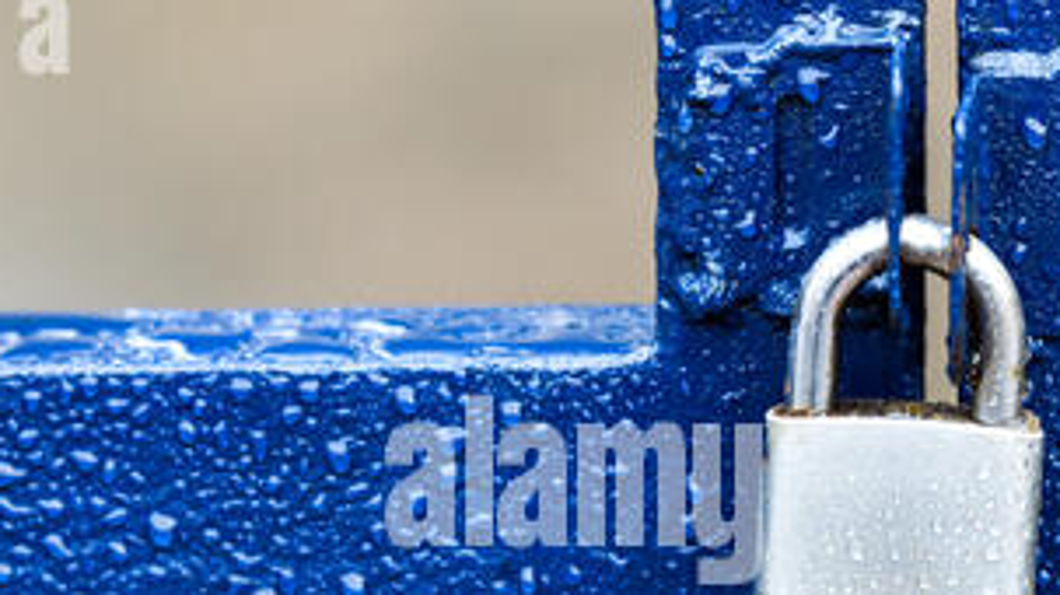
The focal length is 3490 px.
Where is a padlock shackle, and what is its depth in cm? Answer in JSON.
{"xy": [939, 260], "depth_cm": 63.1}
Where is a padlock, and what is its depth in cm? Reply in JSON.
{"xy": [900, 484], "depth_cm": 61.4}
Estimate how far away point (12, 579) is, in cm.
67.7
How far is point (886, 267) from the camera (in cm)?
63.2
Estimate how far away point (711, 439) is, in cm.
66.6
